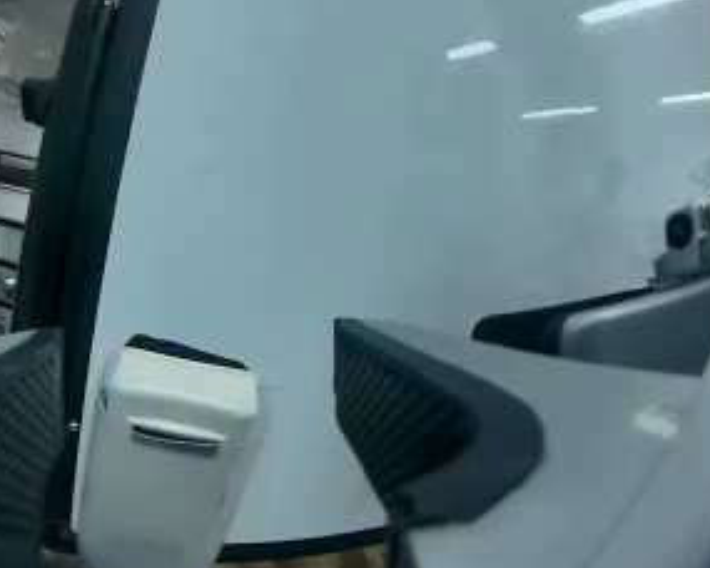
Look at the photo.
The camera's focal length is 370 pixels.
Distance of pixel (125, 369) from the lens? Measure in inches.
4.7
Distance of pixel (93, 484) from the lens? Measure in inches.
4.9
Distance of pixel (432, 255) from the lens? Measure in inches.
10.0
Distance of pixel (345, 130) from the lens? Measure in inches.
7.9
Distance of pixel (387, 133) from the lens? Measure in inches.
8.5
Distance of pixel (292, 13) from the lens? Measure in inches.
6.6
